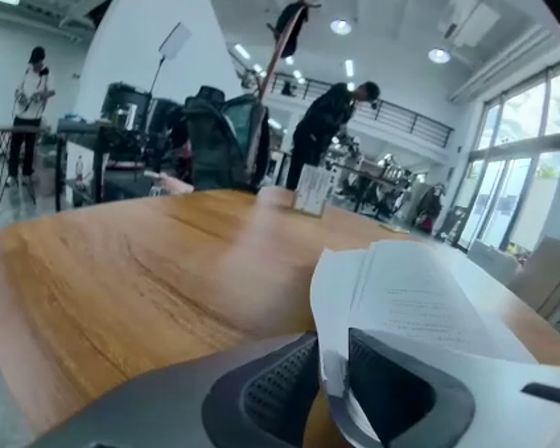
1. hey which is further back, the spot at [377, 130] or the spot at [477, 190]
Answer in a sentence.
As for the spot at [377, 130] and the spot at [477, 190], the farther away is the spot at [377, 130].
2. The spot at [371, 198] closer than the spot at [415, 97]? Return a boolean.
True
3. Depth order question: does the spot at [325, 54] come after the spot at [205, 316] going away from the camera? Return a boolean.
True
4. So how far away from us is the spot at [473, 73] in this picture? I need it in m. A rough figure will do. Tell me briefly.
The depth at the spot at [473, 73] is 2.9 m.
5. Distance, the spot at [205, 316] to the spot at [473, 73]? I need it in m. A rough figure will do. Answer in a sentence.
A string stretched from the spot at [205, 316] to the spot at [473, 73] would measure 6.9 m.
